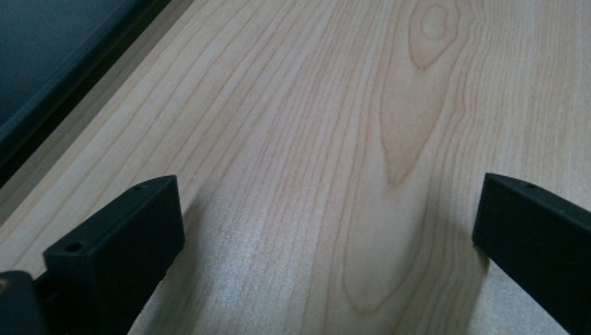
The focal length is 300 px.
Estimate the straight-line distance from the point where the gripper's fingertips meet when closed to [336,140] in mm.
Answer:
34

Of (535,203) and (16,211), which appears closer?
(535,203)

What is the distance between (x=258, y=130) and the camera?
142mm

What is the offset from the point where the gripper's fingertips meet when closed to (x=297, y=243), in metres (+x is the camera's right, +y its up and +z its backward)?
(-0.009, -0.022, -0.006)

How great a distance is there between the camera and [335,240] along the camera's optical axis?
120mm

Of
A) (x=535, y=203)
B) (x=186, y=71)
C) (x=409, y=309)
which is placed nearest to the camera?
(x=535, y=203)

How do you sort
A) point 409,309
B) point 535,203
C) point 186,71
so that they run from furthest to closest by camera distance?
point 186,71
point 409,309
point 535,203

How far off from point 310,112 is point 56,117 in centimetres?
12.2

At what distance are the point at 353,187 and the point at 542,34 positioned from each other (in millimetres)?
148

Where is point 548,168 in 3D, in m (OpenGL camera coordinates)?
(0.110, 0.000, -0.131)

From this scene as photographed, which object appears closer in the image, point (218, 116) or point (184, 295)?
point (184, 295)

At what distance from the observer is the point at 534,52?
0.163 meters

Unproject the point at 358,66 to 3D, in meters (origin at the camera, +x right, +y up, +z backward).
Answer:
(0.033, 0.053, -0.159)

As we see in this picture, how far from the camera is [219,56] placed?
0.162m

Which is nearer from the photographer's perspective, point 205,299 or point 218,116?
point 205,299

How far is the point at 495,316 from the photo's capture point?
90mm

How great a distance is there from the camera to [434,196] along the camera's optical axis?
0.127m

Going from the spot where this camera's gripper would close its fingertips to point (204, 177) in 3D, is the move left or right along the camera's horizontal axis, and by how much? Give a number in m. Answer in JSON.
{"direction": "left", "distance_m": 0.049}

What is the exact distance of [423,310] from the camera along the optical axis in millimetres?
108

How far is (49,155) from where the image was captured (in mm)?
136

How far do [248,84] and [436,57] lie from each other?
101mm

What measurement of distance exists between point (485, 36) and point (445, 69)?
37 millimetres

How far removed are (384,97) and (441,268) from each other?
8.4 centimetres

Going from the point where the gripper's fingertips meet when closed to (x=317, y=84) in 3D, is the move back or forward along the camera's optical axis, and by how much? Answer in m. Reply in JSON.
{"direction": "forward", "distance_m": 0.040}

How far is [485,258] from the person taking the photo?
9.5 cm

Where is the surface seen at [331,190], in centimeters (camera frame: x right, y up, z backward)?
(1.5, -1.0, -12.9)

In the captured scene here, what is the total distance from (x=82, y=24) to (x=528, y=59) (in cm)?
24.1
